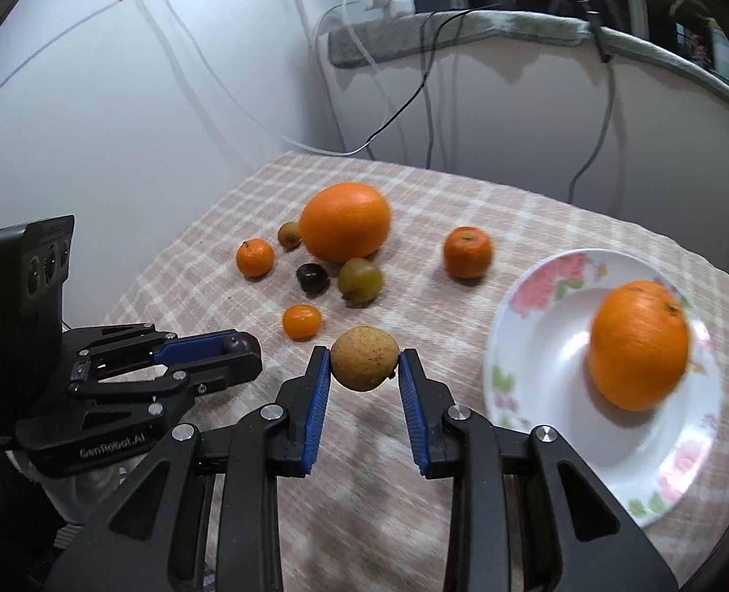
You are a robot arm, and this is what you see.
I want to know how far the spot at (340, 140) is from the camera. ~57.1 cm.
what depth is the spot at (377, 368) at ~11.2 cm.
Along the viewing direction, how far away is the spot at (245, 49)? ~31.8 cm.
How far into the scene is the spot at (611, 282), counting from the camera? ~15.0 cm.
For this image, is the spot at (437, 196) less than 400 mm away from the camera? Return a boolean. True
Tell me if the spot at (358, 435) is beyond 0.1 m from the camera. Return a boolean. True
